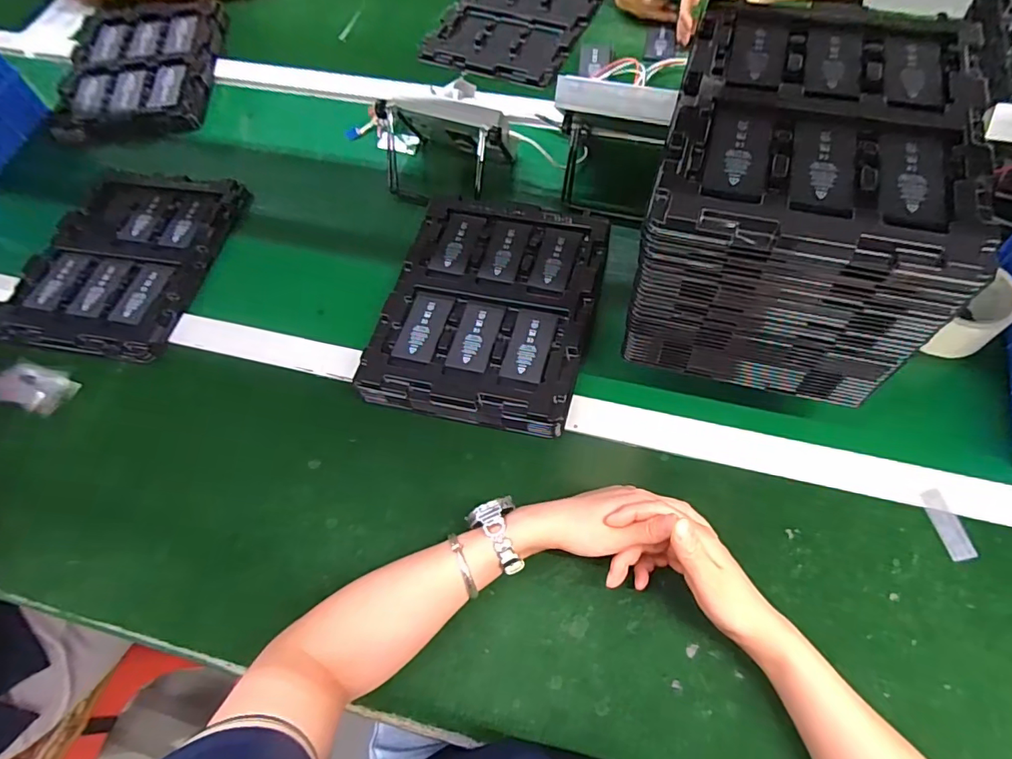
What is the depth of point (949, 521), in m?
0.47
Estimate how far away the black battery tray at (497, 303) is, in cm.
57.7
